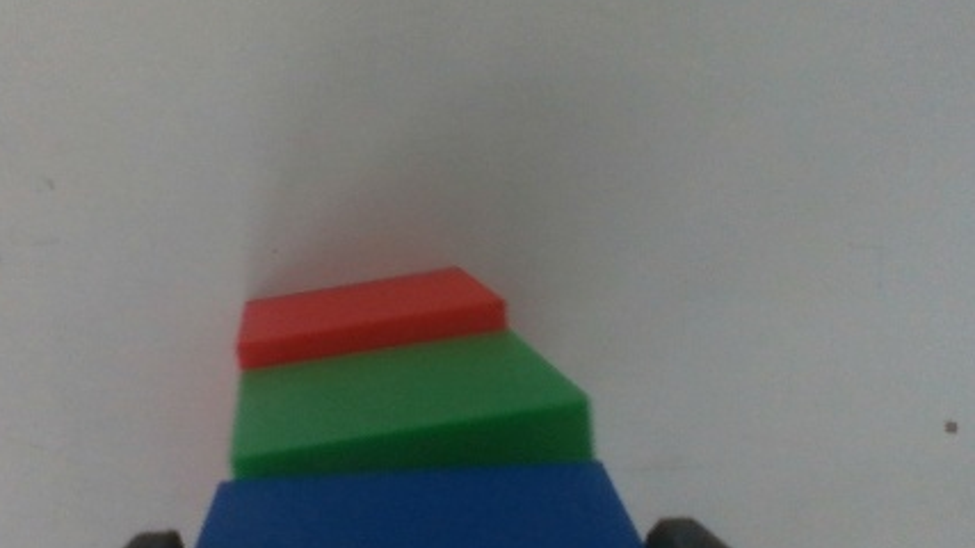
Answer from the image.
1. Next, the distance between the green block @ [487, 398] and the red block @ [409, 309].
1.3 inches
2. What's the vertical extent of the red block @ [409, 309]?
1.2 inches
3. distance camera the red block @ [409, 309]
8.4 inches
